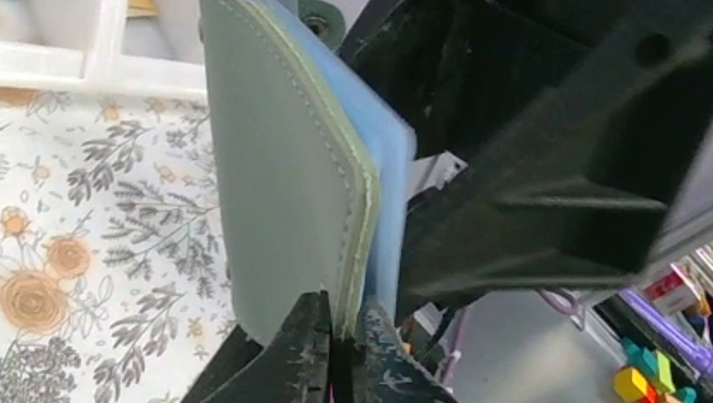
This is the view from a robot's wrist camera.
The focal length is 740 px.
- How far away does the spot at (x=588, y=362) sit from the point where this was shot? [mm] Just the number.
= 844
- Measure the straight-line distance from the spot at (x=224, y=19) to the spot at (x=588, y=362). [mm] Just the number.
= 785
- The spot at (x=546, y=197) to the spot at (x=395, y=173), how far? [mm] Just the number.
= 66
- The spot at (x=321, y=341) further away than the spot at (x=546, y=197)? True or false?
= false
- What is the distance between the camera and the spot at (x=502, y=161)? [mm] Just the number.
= 168
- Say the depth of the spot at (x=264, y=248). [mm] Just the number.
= 162
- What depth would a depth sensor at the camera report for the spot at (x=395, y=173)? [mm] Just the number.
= 126
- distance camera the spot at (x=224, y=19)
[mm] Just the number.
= 149
